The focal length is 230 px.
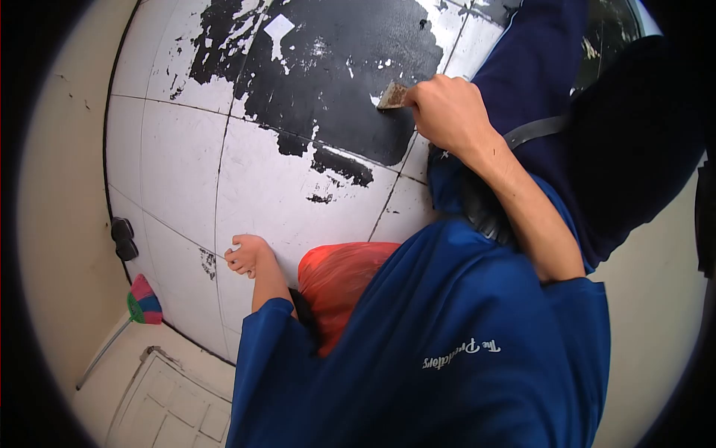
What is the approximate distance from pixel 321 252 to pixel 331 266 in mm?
81

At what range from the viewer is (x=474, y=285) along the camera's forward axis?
7.90 inches

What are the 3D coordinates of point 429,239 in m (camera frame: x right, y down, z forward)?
(0.079, 0.024, 0.278)

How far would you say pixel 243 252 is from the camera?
51.8cm

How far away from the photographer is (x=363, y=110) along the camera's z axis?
0.399 m

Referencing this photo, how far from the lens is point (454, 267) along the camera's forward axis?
217mm

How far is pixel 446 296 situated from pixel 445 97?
194mm

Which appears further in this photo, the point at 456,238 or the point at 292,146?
the point at 292,146

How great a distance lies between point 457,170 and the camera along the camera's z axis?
0.294 m

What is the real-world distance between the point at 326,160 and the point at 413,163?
0.569ft

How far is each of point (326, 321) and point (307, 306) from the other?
6.2cm

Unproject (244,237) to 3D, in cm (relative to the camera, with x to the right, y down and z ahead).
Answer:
(-30.4, 4.5, 51.4)

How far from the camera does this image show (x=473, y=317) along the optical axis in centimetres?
17.2

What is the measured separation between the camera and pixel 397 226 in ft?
1.639

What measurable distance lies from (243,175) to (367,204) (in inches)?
11.80

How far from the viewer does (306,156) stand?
44.5cm

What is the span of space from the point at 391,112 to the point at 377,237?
27.0 centimetres

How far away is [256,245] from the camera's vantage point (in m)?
0.498

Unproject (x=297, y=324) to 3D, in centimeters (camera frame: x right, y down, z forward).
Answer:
(-10.2, 15.5, 30.2)
